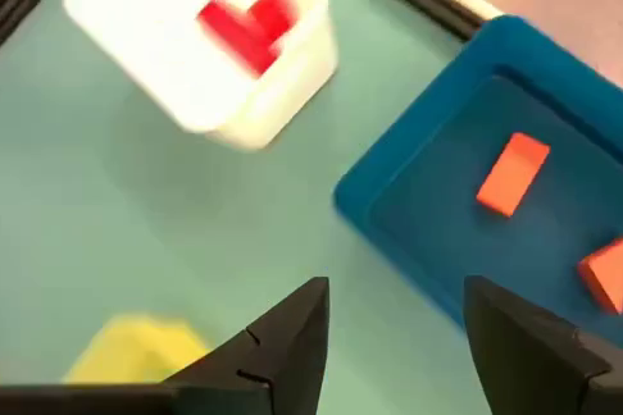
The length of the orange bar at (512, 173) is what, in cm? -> 6.5
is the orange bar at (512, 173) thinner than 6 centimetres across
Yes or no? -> yes
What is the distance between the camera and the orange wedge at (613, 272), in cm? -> 29.0
